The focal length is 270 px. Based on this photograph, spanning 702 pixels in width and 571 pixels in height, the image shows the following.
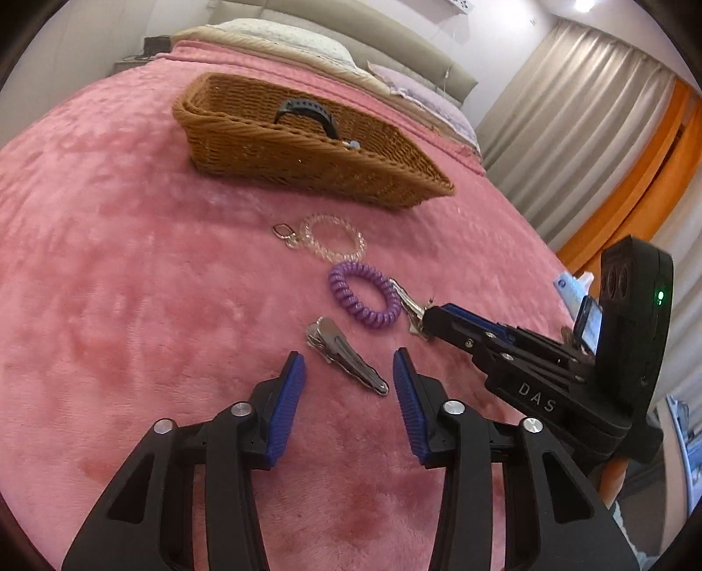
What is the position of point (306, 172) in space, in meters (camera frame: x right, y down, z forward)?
(-0.038, -0.100, 0.212)

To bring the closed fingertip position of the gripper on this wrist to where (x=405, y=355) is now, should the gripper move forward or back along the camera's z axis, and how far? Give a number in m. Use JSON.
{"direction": "back", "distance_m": 0.019}

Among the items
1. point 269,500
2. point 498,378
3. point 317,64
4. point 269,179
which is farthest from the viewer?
point 317,64

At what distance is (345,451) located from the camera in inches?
4.30

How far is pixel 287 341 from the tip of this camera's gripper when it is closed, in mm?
33

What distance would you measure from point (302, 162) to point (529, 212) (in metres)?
2.008

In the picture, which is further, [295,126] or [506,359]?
[295,126]

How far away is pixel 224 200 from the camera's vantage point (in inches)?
6.90

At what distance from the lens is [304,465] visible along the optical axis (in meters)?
0.097

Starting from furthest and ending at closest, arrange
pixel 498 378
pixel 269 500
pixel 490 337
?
pixel 490 337 → pixel 498 378 → pixel 269 500

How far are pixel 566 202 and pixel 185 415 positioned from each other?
2082mm

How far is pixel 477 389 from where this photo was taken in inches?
6.96

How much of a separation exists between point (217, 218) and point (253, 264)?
0.154 feet

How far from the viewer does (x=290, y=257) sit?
17.1 cm

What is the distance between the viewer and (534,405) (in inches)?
3.64

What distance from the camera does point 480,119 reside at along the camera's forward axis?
192.8cm

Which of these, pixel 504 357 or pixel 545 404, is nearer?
pixel 545 404

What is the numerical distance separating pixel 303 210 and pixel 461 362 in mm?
172

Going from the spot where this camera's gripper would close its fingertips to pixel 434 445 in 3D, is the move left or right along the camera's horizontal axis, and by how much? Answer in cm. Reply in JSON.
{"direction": "right", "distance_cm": 2.5}

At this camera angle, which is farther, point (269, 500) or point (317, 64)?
point (317, 64)

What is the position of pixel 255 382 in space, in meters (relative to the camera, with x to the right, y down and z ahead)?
(-0.043, 0.041, 0.111)

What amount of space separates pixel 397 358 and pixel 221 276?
0.100 metres

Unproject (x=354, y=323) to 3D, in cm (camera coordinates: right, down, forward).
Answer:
(0.2, 2.0, 16.2)

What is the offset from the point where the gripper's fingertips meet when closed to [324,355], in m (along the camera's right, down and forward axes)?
(-0.013, -0.001, 0.007)

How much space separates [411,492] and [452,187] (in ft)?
0.918

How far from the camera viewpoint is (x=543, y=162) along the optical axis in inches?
57.46

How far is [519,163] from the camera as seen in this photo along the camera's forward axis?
165.7cm
